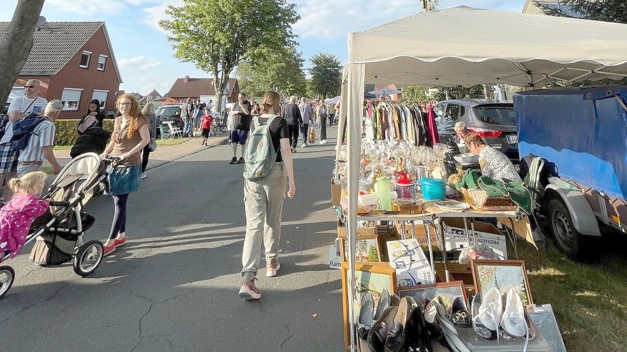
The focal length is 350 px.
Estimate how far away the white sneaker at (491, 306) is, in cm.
244.9
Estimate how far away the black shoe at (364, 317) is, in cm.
249.6
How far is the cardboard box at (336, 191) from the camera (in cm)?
421.5
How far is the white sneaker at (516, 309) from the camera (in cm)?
236.9
